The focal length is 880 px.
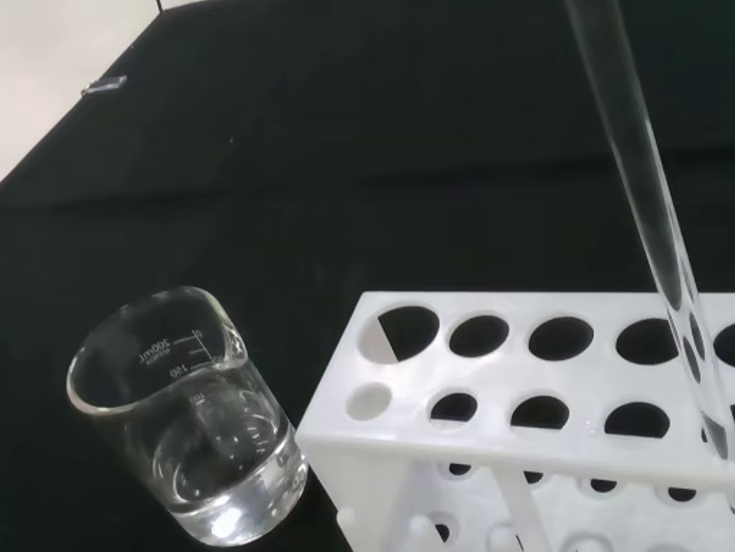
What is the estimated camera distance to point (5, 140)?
2796mm

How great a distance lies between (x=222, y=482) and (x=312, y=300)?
147 mm

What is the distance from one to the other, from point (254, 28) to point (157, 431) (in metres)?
0.57

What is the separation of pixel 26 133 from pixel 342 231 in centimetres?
252.1

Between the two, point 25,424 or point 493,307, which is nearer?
point 493,307

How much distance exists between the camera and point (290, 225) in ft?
1.83

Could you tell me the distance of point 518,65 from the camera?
60.9 cm

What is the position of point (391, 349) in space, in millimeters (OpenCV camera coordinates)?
(9, 28, 337)

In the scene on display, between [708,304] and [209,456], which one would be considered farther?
[209,456]

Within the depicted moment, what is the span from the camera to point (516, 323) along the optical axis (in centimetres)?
30.3

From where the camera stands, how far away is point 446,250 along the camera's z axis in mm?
487

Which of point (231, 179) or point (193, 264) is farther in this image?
point (231, 179)

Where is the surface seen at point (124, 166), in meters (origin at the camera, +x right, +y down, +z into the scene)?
(-0.193, -0.087, 0.701)

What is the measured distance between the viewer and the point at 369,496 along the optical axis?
32.8 cm

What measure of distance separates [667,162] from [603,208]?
0.05 metres

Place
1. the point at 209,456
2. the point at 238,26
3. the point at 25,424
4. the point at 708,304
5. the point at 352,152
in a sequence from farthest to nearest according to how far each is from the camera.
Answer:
the point at 238,26
the point at 352,152
the point at 25,424
the point at 209,456
the point at 708,304

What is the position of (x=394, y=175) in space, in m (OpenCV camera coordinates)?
(0.017, -0.065, 0.561)

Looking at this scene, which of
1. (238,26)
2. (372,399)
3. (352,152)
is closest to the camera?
(372,399)

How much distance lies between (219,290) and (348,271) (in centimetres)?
8.4

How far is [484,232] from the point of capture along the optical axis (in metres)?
0.49

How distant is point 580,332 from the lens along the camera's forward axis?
0.30 m

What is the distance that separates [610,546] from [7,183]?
604mm

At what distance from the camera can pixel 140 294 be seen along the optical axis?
557mm
